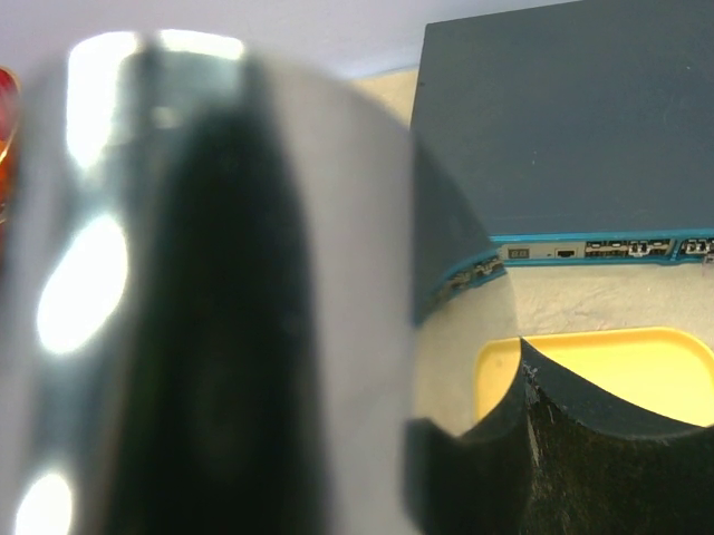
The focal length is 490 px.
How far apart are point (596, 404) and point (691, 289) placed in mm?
326

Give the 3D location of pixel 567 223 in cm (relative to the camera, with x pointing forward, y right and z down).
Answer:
(34.5, 15.6, -3.3)

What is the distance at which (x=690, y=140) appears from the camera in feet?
1.137

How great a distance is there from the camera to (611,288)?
0.351m

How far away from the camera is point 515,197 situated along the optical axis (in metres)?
0.371

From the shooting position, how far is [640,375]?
31.1cm

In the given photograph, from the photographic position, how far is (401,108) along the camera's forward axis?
0.533 metres

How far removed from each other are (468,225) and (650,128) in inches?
6.51

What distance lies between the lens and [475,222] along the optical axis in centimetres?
37.8

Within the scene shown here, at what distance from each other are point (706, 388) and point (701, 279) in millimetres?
85

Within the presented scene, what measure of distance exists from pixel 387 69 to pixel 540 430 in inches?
22.55

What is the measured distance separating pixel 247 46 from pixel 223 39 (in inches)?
1.07

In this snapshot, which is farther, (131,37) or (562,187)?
(131,37)

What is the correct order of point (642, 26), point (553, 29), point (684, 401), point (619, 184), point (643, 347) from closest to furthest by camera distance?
point (684, 401), point (643, 347), point (619, 184), point (642, 26), point (553, 29)

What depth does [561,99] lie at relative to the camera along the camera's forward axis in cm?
40.8

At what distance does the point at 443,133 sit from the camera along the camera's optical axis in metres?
0.431

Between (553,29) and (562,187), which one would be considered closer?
(562,187)

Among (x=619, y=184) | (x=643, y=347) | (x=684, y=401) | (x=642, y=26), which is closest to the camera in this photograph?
(x=684, y=401)

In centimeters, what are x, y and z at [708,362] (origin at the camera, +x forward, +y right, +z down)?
(29.6, 23.3, 6.3)

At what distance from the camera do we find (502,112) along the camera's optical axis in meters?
0.422

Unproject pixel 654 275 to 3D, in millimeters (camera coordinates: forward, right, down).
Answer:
(345, 225, 6)

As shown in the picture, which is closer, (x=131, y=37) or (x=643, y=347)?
(x=643, y=347)

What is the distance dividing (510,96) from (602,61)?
0.287 ft
